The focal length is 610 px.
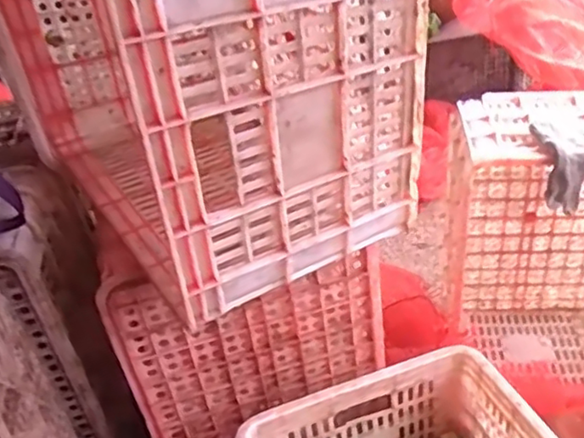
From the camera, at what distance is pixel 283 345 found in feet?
2.732

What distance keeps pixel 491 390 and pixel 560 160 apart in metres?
0.331

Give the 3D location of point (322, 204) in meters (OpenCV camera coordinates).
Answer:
(0.034, -0.014, 0.628)

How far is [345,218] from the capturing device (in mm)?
638

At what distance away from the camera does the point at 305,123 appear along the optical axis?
56.8cm

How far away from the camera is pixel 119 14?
17.82 inches

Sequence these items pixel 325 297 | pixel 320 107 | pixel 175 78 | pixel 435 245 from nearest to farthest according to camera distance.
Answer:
1. pixel 175 78
2. pixel 320 107
3. pixel 325 297
4. pixel 435 245

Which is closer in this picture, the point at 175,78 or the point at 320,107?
the point at 175,78

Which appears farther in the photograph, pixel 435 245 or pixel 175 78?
pixel 435 245

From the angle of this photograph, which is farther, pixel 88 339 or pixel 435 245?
pixel 435 245

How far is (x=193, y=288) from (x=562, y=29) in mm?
1620

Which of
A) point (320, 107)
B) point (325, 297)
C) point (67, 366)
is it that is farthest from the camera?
point (67, 366)

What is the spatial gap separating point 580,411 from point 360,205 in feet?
1.669

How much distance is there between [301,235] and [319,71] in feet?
0.540

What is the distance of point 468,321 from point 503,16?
3.383 feet

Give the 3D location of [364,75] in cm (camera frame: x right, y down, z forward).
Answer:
(7.0, -13.3, 57.8)

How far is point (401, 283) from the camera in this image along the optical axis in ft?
3.625

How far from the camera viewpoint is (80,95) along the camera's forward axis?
37.97 inches

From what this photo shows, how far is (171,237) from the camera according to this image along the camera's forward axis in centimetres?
54.1

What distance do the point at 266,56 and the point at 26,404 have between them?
1.563 ft

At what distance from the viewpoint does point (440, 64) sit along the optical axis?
7.364ft

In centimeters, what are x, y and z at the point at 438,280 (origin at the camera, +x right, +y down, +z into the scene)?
(35.3, 14.8, 141.2)

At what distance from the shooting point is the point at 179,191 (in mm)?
525
